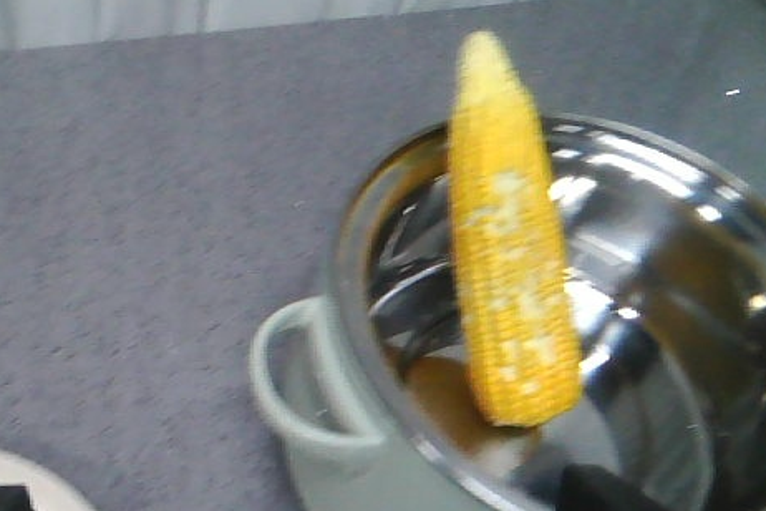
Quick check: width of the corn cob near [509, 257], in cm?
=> 4.8 centimetres.
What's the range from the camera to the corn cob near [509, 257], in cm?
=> 37.3 centimetres.
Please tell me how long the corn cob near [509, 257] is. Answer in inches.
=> 7.3 inches.
